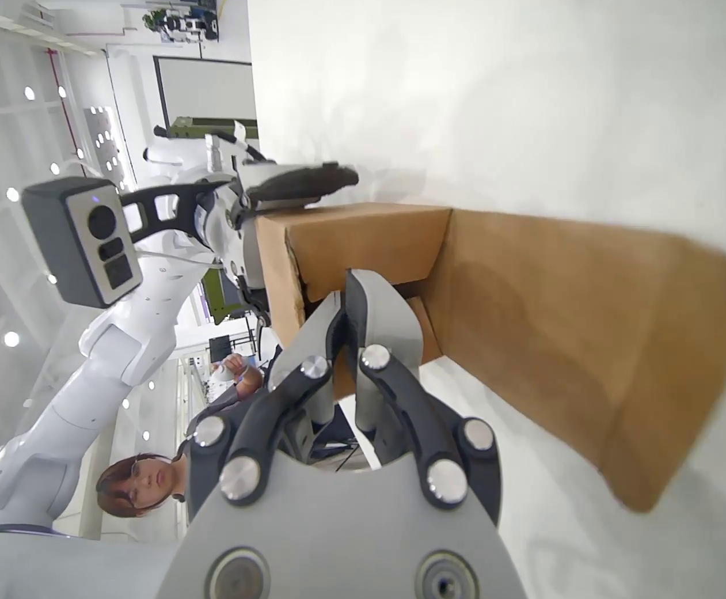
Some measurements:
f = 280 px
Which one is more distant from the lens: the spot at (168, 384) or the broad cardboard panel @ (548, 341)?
The spot at (168, 384).
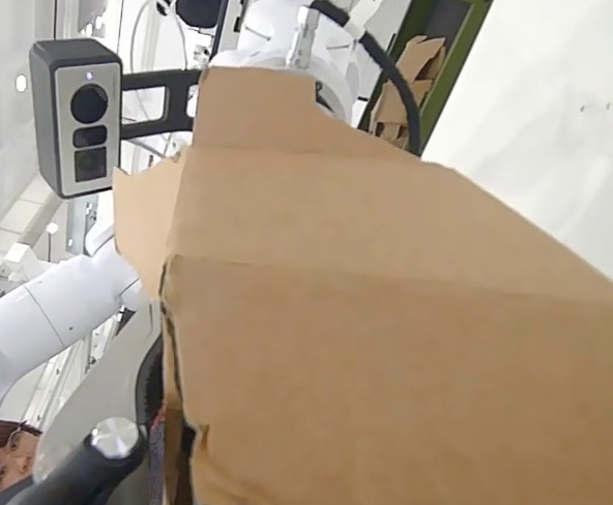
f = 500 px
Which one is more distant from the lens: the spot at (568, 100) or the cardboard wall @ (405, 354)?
The spot at (568, 100).
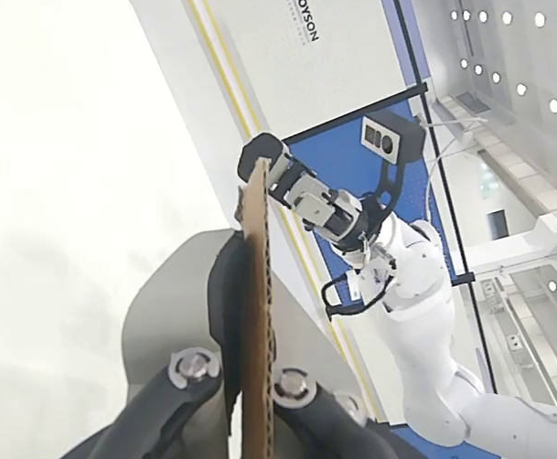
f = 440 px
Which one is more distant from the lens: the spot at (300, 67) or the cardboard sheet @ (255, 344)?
The spot at (300, 67).
